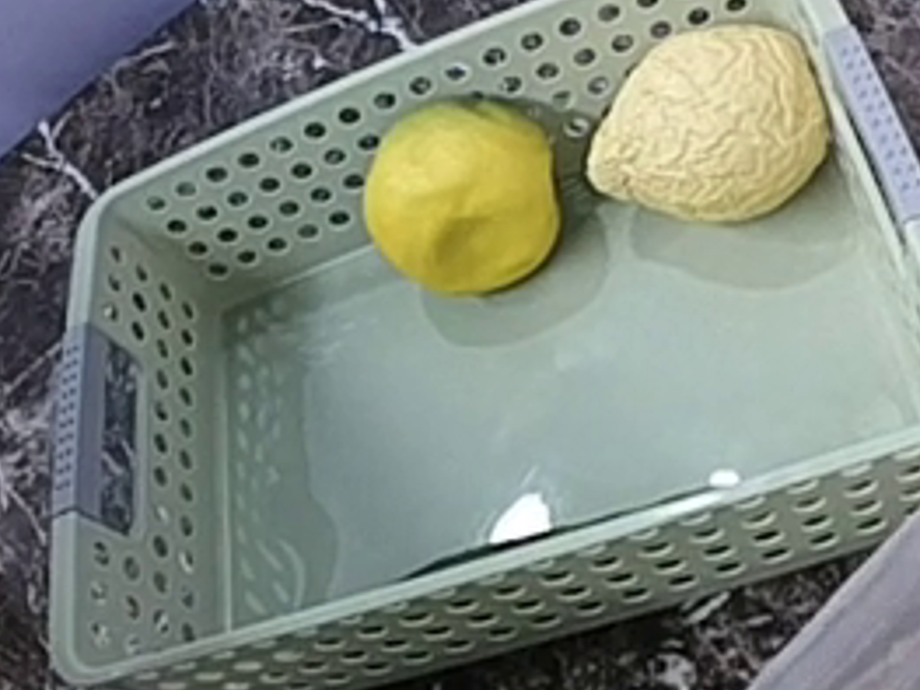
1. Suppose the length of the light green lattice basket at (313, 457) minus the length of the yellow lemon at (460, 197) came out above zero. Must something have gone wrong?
No
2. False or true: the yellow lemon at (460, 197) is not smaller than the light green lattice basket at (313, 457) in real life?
False
